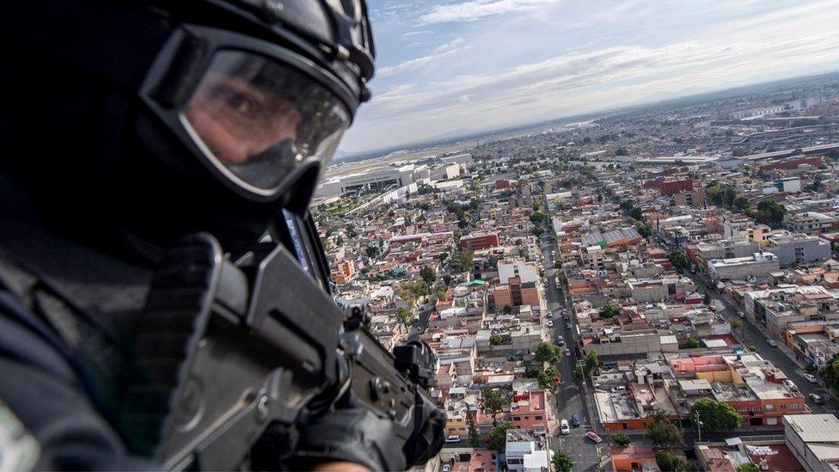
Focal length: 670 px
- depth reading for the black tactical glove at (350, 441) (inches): 29.8
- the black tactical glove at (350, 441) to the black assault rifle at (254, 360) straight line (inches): 6.3
